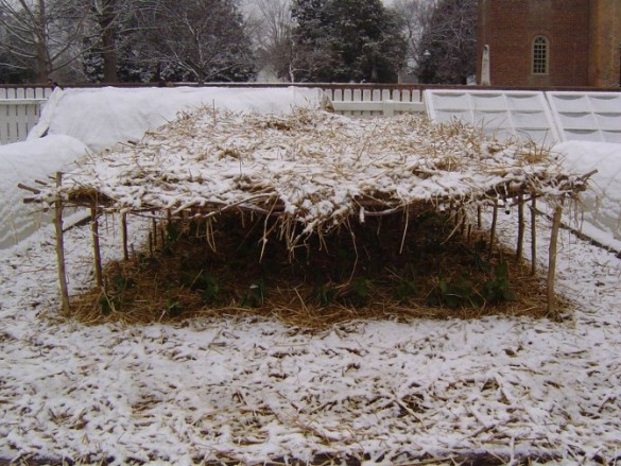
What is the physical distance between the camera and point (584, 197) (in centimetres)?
660

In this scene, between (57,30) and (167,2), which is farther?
(167,2)

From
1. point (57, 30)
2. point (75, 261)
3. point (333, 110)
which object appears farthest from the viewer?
point (57, 30)

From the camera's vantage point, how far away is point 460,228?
6285 mm

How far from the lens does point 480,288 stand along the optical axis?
4.55m

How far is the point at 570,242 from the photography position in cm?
625

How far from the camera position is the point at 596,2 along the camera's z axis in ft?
92.7

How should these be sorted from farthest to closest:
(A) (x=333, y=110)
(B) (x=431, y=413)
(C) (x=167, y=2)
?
(C) (x=167, y=2) → (A) (x=333, y=110) → (B) (x=431, y=413)

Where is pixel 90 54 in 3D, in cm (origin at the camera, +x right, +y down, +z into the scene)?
(-1036, -841, 3051)

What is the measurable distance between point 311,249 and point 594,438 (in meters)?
2.73

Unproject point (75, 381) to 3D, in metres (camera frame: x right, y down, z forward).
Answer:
(-1.25, 0.79, 3.44)

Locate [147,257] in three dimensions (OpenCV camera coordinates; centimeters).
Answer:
(-138, 21, 548)

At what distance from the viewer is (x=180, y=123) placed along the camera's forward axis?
6.54m

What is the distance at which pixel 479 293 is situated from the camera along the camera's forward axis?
174 inches

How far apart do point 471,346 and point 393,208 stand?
93 centimetres

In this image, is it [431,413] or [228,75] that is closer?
[431,413]

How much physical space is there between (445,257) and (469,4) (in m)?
38.5

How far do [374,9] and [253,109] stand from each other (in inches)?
996

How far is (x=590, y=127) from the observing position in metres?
9.52

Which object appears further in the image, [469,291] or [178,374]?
[469,291]

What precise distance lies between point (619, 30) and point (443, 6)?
52.8 ft

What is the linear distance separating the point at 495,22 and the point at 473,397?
2919cm

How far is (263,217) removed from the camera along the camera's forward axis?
4909 mm
